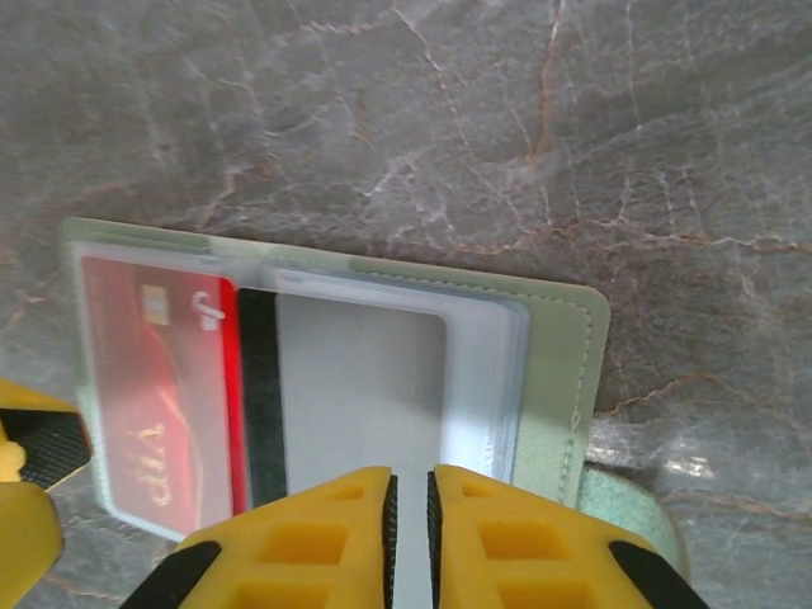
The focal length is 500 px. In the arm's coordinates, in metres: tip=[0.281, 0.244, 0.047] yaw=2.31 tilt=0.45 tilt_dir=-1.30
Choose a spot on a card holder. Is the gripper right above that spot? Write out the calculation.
Card holder: at (560, 379)
Spot straight below the gripper: (450, 433)
Offset right in the image: about 0.021 m
Offset up in the image: about 0.013 m
Image right, in the arm's axes = (cos(yaw), sin(yaw)) = (cos(2.31), sin(2.31)) = (-0.674, 0.739)
Image up, in the arm's axes = (-sin(yaw), cos(yaw)) = (-0.739, -0.674)
Move = offset right * image right + offset up * image up = 0.021 * (-0.674, 0.739) + 0.013 * (-0.739, -0.674) = (-0.024, 0.007) m
Target = tip + move = (0.281, 0.244) + (-0.024, 0.007) = (0.257, 0.251) m
Distance to move = sqrt((-0.024)^2 + 0.007^2) = 0.025 m
Lined up (within 0.02 m)? 0.025 >= 0.02, so no
